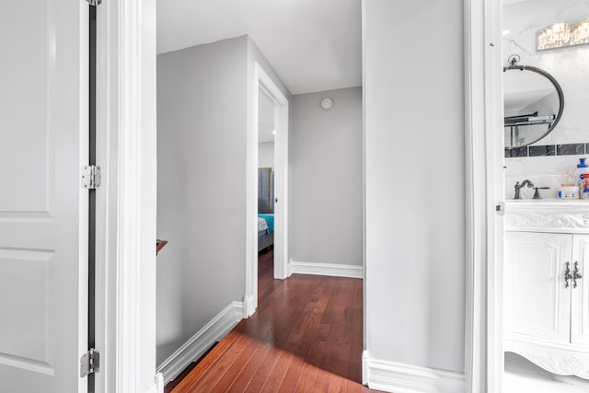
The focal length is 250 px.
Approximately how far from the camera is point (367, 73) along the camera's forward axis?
1.37 m

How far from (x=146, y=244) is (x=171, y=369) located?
1271mm

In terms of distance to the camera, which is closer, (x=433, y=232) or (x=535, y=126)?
(x=433, y=232)

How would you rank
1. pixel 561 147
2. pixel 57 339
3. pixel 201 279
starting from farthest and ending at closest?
pixel 201 279 → pixel 561 147 → pixel 57 339

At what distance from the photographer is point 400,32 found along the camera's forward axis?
132 cm

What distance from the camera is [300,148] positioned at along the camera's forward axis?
3.55m

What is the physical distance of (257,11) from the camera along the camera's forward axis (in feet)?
6.59

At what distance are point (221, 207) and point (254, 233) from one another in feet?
1.26

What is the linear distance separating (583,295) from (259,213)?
5977 millimetres

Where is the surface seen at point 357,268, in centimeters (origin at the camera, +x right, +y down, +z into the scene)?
(82, 93, 329)

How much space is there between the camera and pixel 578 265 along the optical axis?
130cm

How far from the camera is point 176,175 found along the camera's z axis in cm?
253

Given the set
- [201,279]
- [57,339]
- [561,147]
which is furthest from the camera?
[201,279]

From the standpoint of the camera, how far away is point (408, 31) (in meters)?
1.30

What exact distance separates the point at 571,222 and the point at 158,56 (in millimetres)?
3467

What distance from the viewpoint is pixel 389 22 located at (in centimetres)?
133

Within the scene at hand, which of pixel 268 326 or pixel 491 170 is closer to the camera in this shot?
pixel 491 170

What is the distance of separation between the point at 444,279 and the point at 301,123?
2.79 m

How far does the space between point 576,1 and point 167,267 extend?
3888 millimetres

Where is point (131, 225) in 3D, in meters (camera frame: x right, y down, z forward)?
(-0.70, 0.13, 1.09)

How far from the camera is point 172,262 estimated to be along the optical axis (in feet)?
8.29

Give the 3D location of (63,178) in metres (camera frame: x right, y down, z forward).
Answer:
(-0.97, -0.08, 1.06)

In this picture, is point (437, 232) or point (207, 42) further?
point (207, 42)
